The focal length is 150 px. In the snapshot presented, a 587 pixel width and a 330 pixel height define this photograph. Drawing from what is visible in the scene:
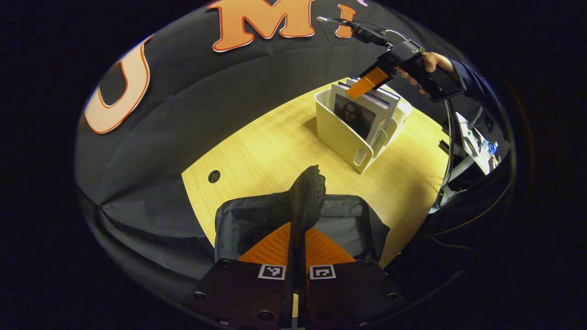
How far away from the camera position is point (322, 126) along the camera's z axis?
0.44 m

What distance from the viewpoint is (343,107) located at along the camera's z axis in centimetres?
36.0

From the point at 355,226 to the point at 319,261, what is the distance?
12.64 inches

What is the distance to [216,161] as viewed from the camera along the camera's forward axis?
21.01 inches

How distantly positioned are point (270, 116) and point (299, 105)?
0.503 ft

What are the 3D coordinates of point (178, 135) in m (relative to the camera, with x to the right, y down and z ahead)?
(-0.402, -0.127, 0.387)

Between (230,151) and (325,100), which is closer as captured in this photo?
(325,100)

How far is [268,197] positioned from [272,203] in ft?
0.08

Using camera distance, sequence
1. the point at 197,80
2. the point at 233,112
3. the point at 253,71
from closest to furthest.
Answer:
the point at 197,80 → the point at 253,71 → the point at 233,112

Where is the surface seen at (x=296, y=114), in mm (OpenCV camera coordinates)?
(16, -267, 611)

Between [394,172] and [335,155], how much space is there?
23.0 centimetres

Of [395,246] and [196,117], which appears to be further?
[196,117]

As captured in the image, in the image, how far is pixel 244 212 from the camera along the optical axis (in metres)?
0.36

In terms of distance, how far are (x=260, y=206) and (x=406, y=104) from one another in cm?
67.5

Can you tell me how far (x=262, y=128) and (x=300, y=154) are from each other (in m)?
0.23

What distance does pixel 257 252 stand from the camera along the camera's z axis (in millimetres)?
85

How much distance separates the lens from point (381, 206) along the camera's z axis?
380mm

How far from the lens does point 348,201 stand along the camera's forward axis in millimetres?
362

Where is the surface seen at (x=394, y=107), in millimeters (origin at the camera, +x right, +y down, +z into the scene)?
(270, -184, 289)

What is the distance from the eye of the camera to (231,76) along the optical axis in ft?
1.16

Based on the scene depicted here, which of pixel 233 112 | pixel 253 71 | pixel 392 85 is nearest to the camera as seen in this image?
pixel 253 71

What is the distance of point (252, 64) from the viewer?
35.9 centimetres

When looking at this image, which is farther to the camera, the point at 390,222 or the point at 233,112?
the point at 233,112
